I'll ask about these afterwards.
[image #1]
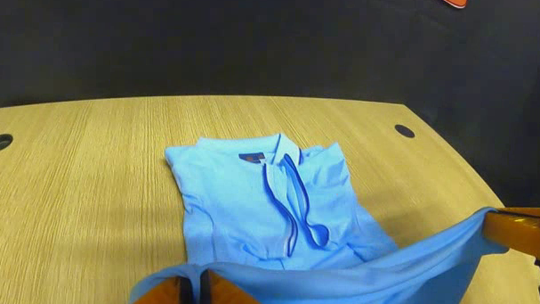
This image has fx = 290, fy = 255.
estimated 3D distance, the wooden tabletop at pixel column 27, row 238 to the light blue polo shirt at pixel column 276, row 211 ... 30.5 centimetres
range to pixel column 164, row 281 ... 12.2 centimetres
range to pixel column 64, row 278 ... 20.5 centimetres
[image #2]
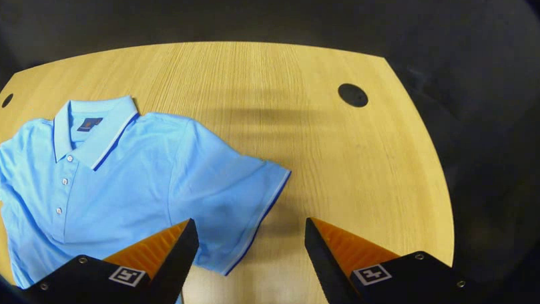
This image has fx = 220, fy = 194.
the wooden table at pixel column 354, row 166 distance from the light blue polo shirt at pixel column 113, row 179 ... 27.6 centimetres
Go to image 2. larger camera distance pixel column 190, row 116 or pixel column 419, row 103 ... pixel column 419, row 103
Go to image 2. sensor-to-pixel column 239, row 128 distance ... 24.0 centimetres
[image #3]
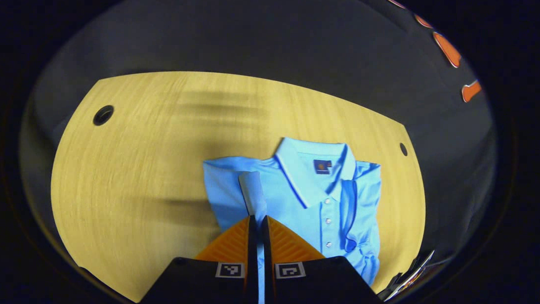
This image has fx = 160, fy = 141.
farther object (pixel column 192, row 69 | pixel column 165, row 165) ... pixel column 192, row 69
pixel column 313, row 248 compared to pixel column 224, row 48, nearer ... pixel column 313, row 248
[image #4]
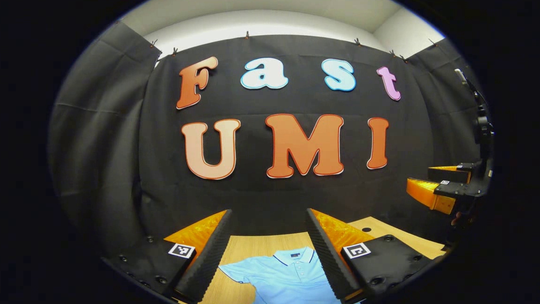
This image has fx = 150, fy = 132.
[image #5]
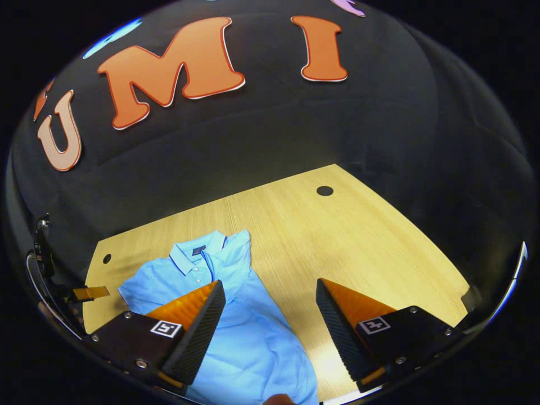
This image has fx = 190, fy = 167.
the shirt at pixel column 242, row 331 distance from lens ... 22.6 centimetres
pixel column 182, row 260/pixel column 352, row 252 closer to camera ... pixel column 352, row 252
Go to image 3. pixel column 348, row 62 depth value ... 23.3 centimetres
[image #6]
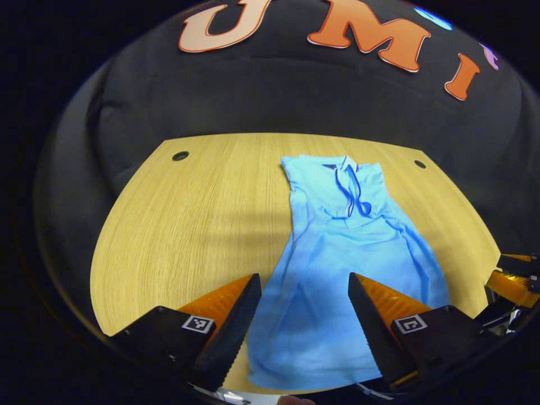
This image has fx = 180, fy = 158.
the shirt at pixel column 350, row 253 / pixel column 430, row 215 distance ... 28.4 centimetres
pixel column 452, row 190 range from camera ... 39.7 centimetres
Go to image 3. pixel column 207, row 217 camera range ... 18.0 centimetres
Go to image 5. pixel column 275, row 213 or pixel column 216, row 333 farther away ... pixel column 275, row 213
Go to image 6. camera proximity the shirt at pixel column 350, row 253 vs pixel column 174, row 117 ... the shirt at pixel column 350, row 253
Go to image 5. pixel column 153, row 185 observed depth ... 46.1 centimetres
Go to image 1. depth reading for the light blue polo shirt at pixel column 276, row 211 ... 34.1 centimetres
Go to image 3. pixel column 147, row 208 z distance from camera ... 15.5 centimetres
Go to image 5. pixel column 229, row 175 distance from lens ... 53.0 centimetres
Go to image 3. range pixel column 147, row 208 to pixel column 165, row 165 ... 7.8 centimetres
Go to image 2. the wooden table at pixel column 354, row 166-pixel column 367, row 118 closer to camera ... the wooden table at pixel column 354, row 166
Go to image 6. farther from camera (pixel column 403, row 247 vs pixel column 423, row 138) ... pixel column 423, row 138
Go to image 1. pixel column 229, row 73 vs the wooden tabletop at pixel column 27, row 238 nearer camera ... the wooden tabletop at pixel column 27, row 238
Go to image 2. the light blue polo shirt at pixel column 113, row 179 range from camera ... 20.0 centimetres
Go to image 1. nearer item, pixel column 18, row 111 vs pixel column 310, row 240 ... pixel column 310, row 240
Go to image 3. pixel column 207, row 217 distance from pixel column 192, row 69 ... 32.1 centimetres
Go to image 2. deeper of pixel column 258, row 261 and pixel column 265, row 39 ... pixel column 265, row 39
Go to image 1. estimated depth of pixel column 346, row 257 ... 30.8 centimetres
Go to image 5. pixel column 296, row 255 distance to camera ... 35.2 centimetres
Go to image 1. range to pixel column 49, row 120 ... 40.8 centimetres
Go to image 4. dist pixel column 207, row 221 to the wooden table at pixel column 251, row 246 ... 63.3 centimetres
